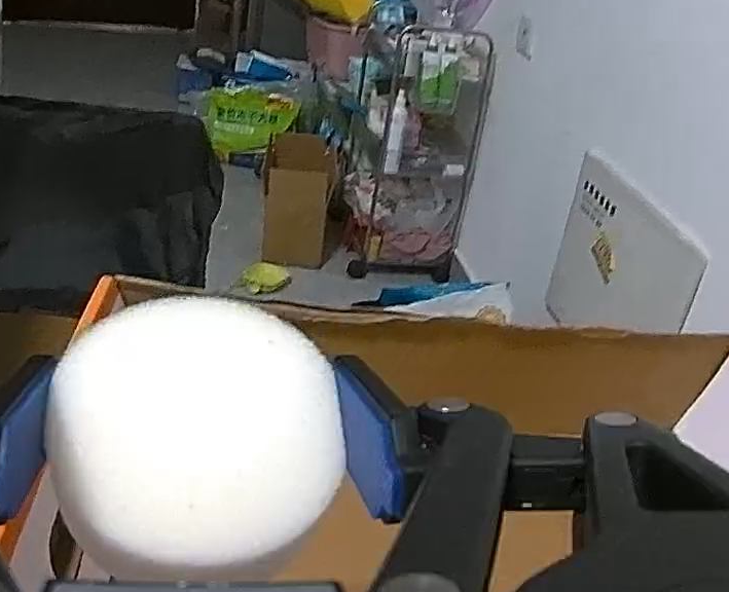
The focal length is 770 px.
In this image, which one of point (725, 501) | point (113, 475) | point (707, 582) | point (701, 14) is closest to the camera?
point (707, 582)

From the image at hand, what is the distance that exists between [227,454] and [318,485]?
0.058 feet

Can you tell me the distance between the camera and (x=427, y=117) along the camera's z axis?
1.90m

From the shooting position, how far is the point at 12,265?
1053mm

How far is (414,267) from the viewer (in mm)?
2092

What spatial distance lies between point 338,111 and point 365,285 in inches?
23.94

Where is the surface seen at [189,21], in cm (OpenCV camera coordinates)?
(-102.7, -165.6, 434.3)

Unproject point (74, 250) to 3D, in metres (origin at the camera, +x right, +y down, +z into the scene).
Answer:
(-0.419, -0.062, 1.062)

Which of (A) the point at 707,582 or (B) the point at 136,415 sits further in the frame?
(B) the point at 136,415

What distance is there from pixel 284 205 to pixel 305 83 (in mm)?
750

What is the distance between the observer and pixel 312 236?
203.8 centimetres

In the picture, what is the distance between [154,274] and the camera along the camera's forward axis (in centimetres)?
106.4

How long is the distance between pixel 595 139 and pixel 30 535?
1.34 metres

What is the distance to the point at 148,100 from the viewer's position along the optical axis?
124.96 inches

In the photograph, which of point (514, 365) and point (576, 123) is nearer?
point (514, 365)

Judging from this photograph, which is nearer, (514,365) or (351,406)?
(351,406)

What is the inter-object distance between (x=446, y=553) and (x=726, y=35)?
3.723 ft

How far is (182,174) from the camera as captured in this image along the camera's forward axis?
3.416 feet

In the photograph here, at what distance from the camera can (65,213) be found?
1.05 meters

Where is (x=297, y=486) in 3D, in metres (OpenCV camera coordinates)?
(-0.010, 0.033, 0.129)

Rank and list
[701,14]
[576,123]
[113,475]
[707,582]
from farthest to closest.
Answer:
[576,123]
[701,14]
[113,475]
[707,582]

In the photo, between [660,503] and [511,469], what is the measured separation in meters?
0.02

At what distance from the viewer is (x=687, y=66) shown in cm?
110.0
